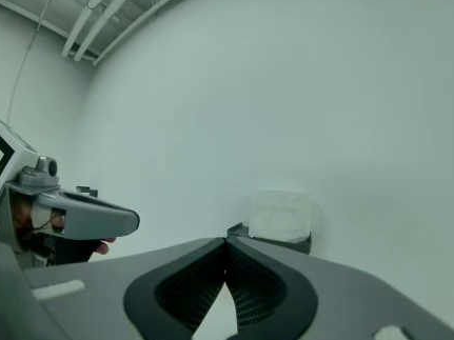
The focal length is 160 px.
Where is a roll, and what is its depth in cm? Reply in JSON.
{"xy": [280, 214], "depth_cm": 27.5}
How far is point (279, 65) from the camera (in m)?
0.424
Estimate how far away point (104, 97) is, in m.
1.097
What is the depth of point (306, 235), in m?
0.269
